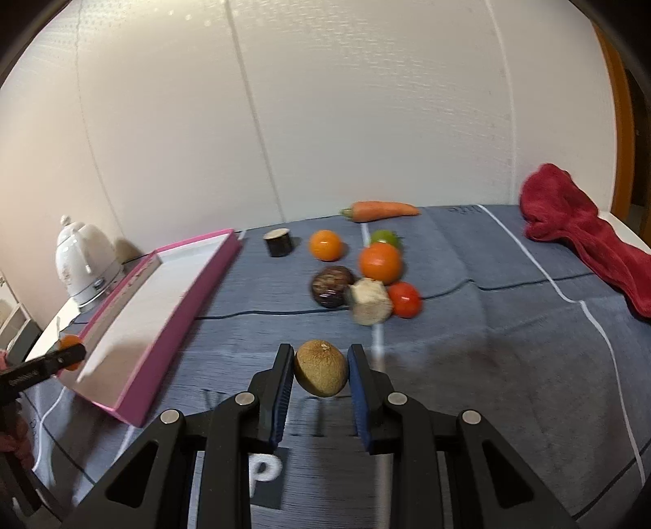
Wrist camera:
If a level laser beam moves upward across the image from its bottom, which of the green fruit at (383, 236) or the brown kiwi at (320, 364) does it cross first? -> the brown kiwi
To push the pink-rimmed white tray at (132, 338) off the nearer of the photo's left and right edges, which side of it do I poke, right or left? -> right
Suppose you tipped the photo onto its side so its top edge faced right. Which of the brown kiwi at (320, 364) or the green fruit at (383, 236) would sit nearer the left edge? -> the brown kiwi
